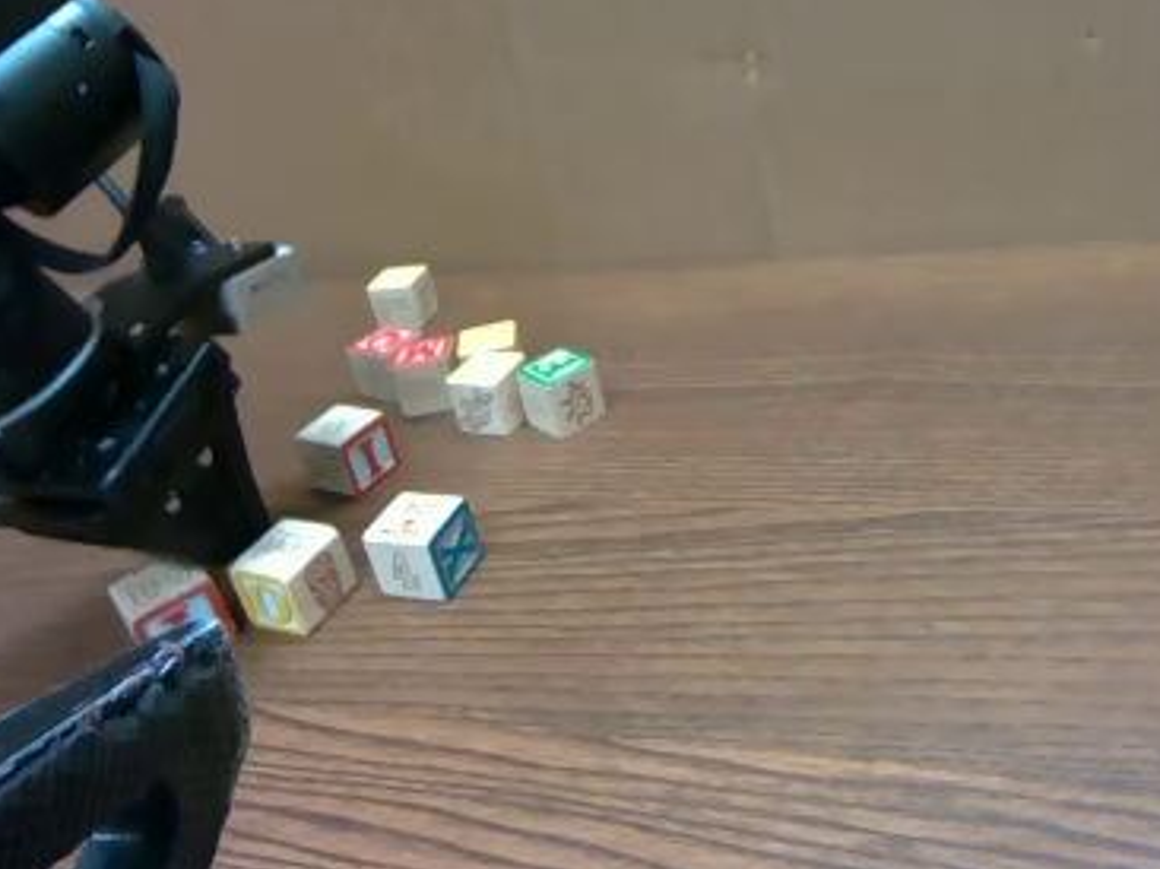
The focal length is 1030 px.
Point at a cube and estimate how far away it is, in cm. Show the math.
Pixel: (343, 442)
Endpoints: (307, 471), (387, 431)
Apparent size = sqrt((387 - 307)^2 + (471 - 431)^2) = 89 px
Real size: about 4.1 cm
Distance = focal length * real size / apparent size = 1030 * 4.1 / 89 = 47.4 cm
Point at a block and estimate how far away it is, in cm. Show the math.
Pixel: (419, 540)
Endpoints: (366, 547), (480, 547)
Apparent size = 480 - 366 = 114 px
Real size: about 4.3 cm
Distance = focal length * real size / apparent size = 1030 * 4.3 / 114 = 38.9 cm
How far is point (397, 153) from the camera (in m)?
0.697
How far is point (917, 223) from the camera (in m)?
0.623
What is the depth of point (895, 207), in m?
0.621
